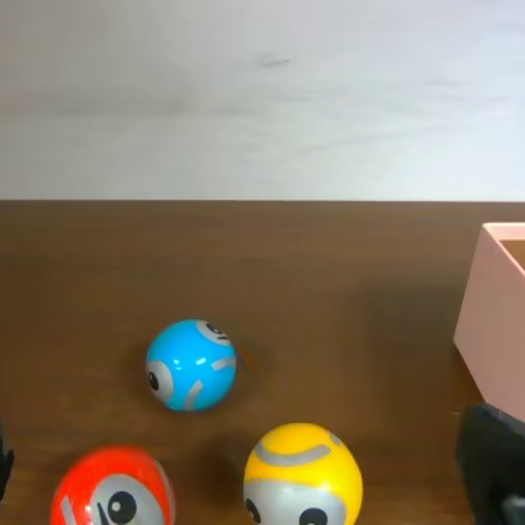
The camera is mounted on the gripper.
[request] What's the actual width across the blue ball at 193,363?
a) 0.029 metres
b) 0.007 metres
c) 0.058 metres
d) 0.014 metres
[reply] c
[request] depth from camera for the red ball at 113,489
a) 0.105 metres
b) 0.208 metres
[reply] b
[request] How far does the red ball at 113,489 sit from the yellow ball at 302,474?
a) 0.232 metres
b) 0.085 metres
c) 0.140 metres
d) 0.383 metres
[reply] b
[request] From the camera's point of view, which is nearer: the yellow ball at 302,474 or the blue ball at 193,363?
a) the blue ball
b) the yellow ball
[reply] b
